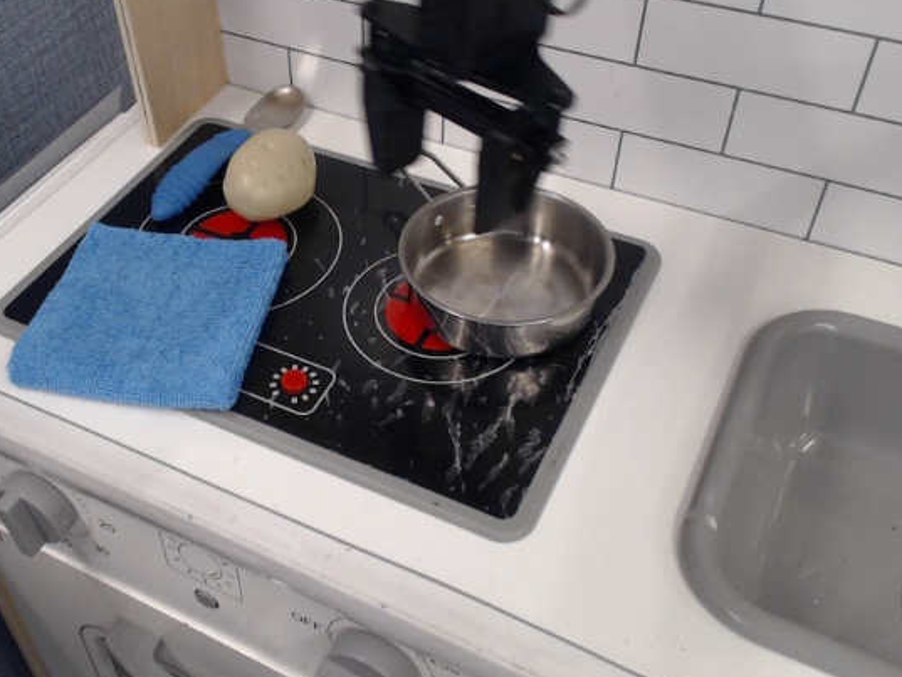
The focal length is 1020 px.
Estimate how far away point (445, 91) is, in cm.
39.3
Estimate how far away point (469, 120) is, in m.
0.389
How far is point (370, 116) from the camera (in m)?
0.419
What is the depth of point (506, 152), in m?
0.368
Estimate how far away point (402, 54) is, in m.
0.408
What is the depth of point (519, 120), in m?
0.367
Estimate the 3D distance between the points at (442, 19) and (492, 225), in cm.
8.1
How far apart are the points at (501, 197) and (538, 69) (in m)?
0.048
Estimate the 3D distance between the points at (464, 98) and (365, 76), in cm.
4.4
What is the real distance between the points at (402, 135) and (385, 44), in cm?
4.0
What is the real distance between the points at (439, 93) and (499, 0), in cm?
4.7
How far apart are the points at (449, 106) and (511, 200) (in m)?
0.044
